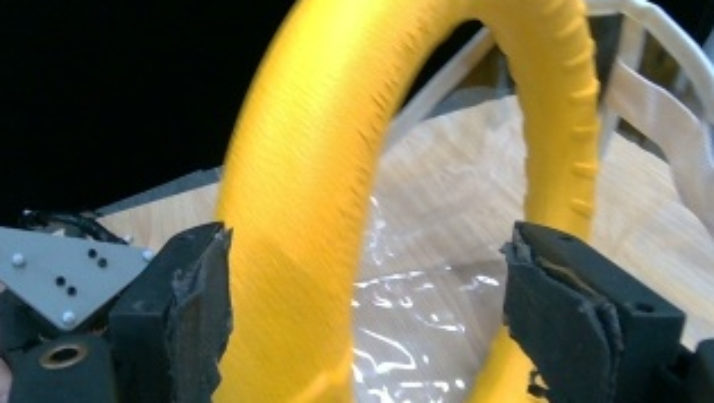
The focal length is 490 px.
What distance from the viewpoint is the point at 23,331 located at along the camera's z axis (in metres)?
0.247

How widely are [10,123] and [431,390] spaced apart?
113.2 centimetres

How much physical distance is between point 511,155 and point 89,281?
0.423 meters

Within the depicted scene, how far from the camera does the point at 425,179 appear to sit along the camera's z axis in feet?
1.647

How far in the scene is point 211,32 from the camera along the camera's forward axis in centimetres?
109.9

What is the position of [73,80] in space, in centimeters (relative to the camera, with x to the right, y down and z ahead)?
(-61.7, -26.4, 104.4)

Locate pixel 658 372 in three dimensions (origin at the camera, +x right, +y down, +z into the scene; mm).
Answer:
(42, 24, 70)

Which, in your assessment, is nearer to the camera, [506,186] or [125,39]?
[506,186]

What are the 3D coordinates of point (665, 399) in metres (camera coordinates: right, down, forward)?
(0.043, 0.028, 0.069)

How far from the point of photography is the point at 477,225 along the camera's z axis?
0.445m

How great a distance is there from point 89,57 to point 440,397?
3.417 feet

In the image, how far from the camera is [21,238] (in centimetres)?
22.4

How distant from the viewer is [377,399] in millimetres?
322

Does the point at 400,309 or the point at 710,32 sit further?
the point at 710,32

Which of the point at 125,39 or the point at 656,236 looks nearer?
the point at 656,236

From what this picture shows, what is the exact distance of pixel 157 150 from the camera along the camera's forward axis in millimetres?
1225

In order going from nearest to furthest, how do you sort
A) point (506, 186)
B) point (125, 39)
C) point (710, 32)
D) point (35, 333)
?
point (35, 333)
point (506, 186)
point (125, 39)
point (710, 32)

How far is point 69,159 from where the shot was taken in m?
1.152

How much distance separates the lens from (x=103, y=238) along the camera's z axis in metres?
0.264

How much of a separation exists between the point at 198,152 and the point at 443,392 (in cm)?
109.7

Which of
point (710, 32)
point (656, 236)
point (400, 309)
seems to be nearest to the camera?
point (400, 309)

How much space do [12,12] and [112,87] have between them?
22.5 centimetres
